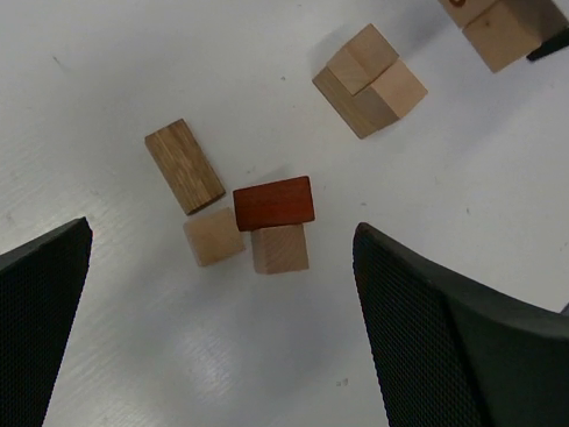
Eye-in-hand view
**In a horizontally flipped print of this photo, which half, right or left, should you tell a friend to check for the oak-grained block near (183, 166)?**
right

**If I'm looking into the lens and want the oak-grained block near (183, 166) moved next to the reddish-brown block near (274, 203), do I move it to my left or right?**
left

